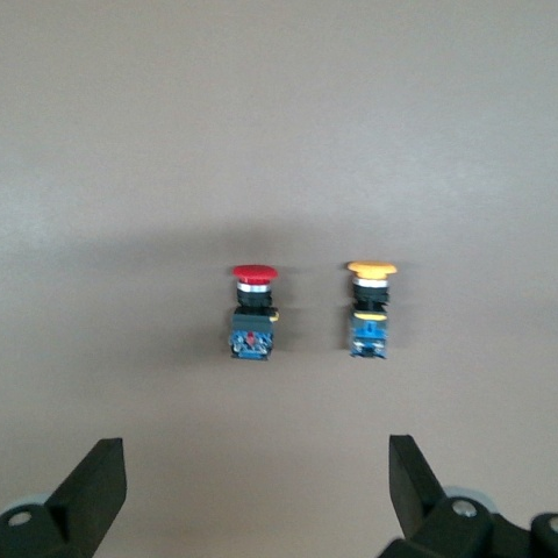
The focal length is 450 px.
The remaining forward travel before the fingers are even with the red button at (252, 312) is 22 cm.
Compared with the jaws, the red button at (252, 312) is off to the left.
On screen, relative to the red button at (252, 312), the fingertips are lower.
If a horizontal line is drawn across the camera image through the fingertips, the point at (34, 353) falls above it.
